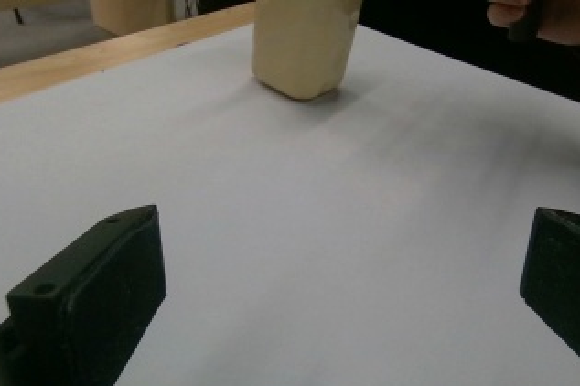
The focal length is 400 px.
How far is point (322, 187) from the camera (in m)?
0.32
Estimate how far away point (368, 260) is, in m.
0.27
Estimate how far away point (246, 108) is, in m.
0.39
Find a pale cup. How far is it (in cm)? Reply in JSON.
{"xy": [302, 46], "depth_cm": 37.1}
